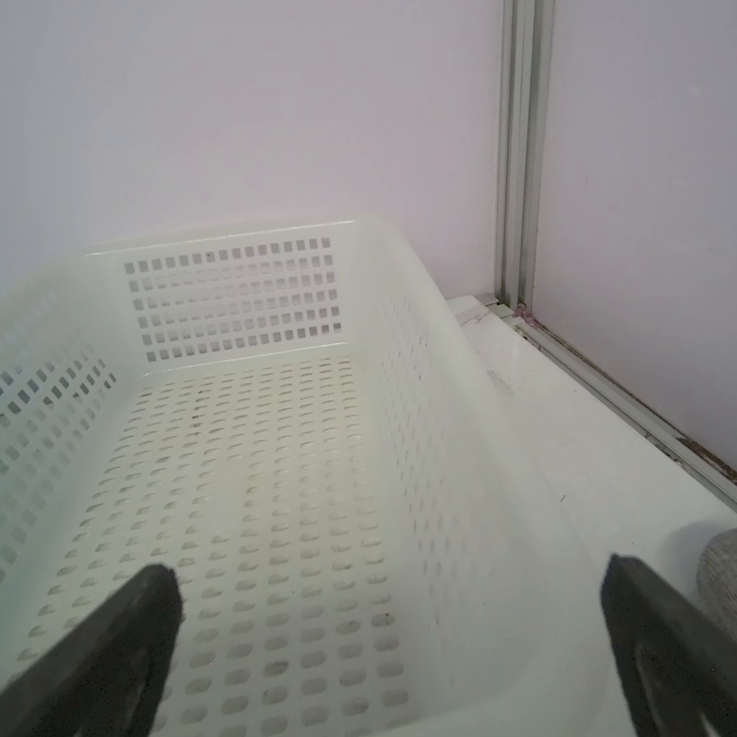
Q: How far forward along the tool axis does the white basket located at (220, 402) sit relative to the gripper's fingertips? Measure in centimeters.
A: 22.0
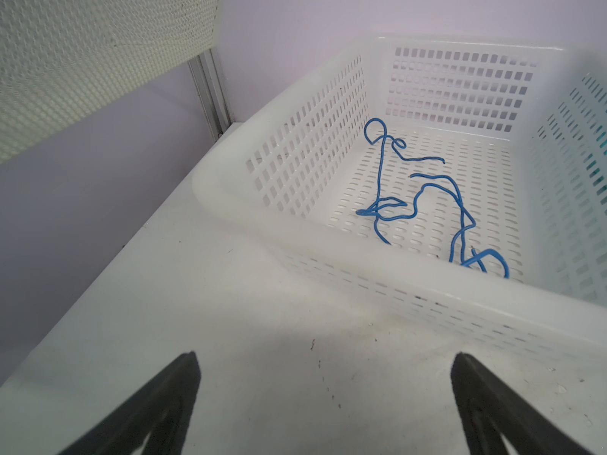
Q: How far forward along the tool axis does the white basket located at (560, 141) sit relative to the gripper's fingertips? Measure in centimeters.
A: 19.1
